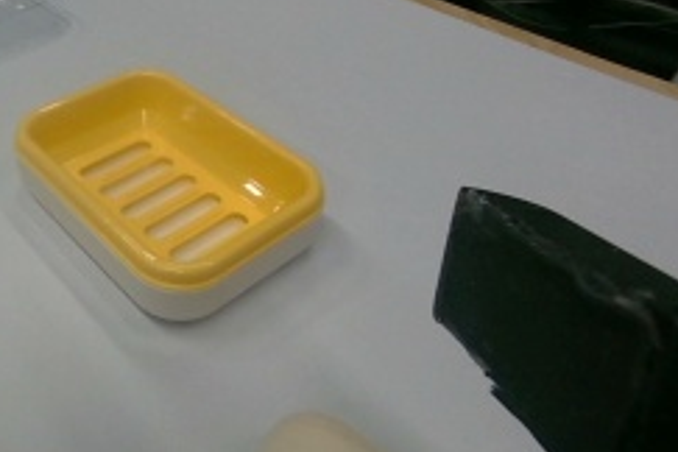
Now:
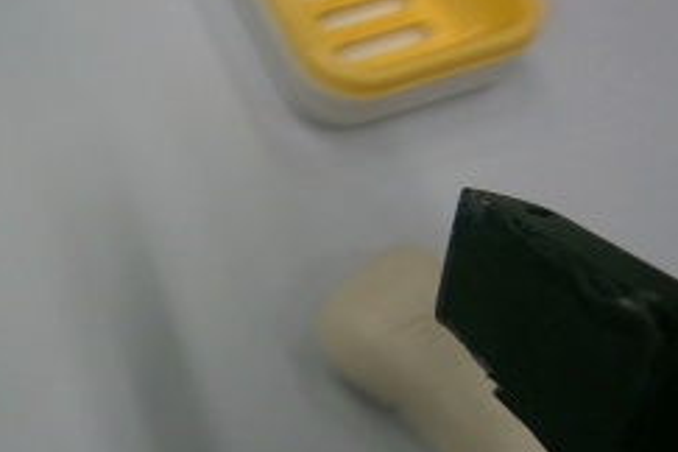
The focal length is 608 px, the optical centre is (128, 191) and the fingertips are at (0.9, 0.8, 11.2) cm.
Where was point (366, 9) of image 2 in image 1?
[187, 214]
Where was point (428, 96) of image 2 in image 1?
[261, 269]
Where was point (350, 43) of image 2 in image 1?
[182, 244]
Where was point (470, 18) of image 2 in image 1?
[271, 198]
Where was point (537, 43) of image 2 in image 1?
[331, 202]
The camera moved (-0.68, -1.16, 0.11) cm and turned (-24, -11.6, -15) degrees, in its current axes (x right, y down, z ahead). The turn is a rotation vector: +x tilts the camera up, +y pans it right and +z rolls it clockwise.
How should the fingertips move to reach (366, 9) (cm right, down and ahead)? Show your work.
Match in image 1: (187, 214)
Lens distortion: small, but the parallax is too slight for a reliable depth
Estimated depth ≈ 24.9 cm
Right of the camera = (x - centre x) × depth / focal length = (366 - 128) × 24.9 / 608 = 9.7 cm
Down from the camera = (y - centre y) × depth / focal length = (9 - 191) × 24.9 / 608 = -7.5 cm
From the fingertips = (right, down, depth) - fingertips = (9.7, -7.5, 24.9) - (0.9, 0.8, 11.2) = (8.8, -8.3, 13.7) cm
Would closing now pinch that exact spot? no
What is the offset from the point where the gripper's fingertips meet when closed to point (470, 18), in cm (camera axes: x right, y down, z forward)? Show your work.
Match in image 1: (271, 198)
Lens distortion: small, but the parallax is too slight for a reliable depth
Estimated depth ≈ 23.8 cm
Right of the camera ≈ 13.5 cm
Down from the camera ≈ -6.9 cm
From the fingertips = (right, down, depth) - fingertips = (13.5, -6.9, 23.8) - (0.9, 0.8, 11.2) = (12.6, -7.7, 12.6) cm
Would closing now pinch that exact spot? no
